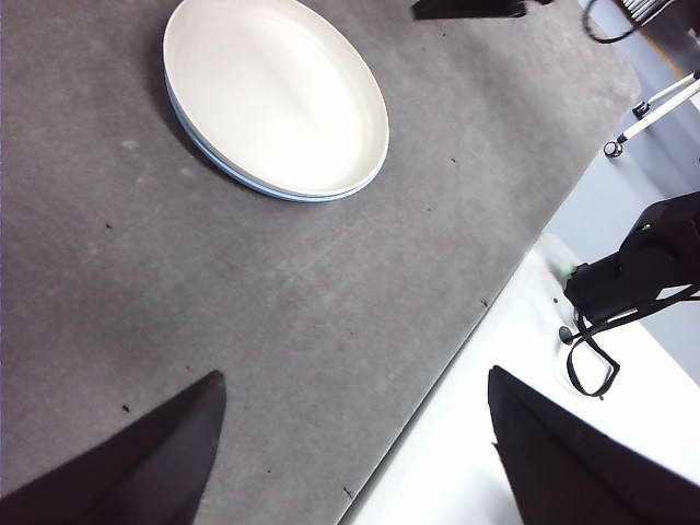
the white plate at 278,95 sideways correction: Left: 0.074 metres.
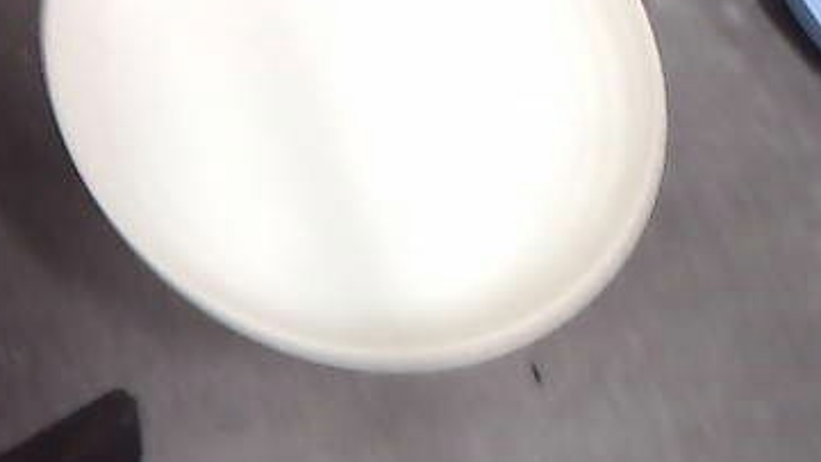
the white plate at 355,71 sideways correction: Left: 0.049 metres.
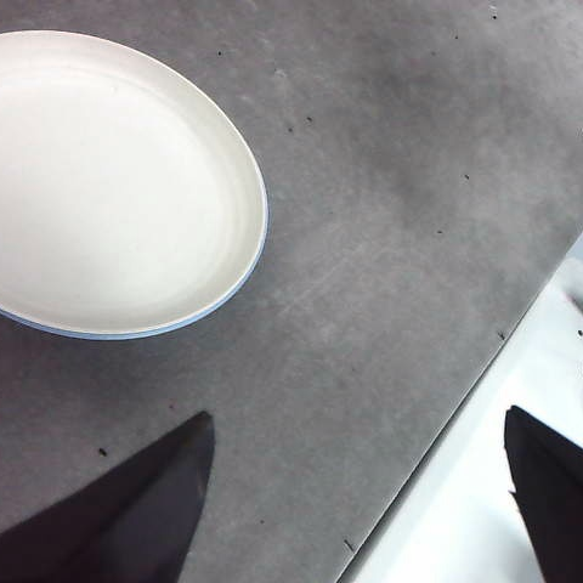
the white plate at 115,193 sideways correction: Left: 0.152 metres.
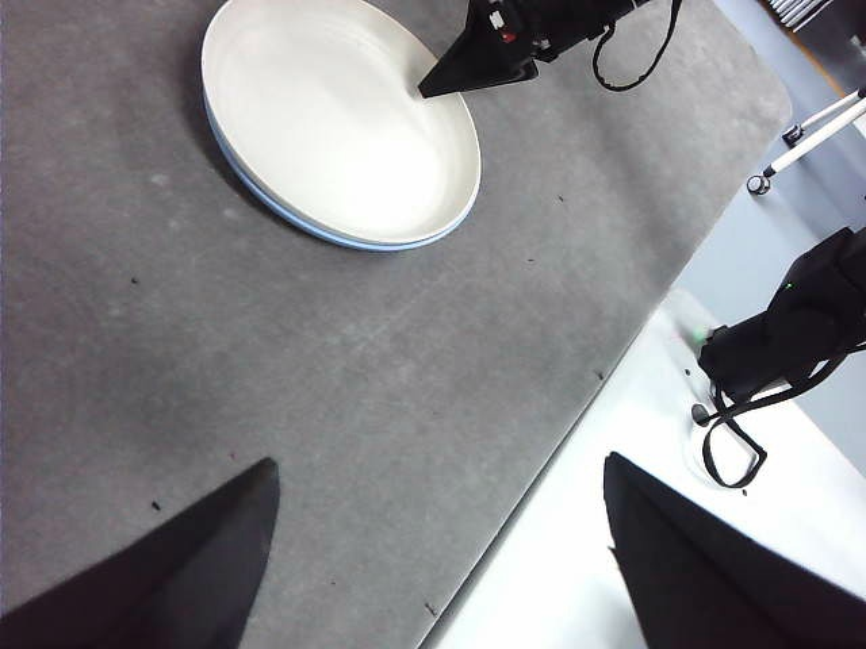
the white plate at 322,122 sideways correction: Left: 0.087 metres.
